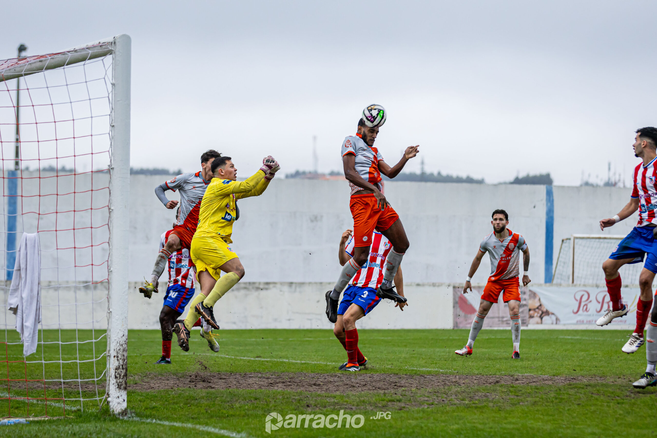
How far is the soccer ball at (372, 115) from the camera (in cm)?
1519.5
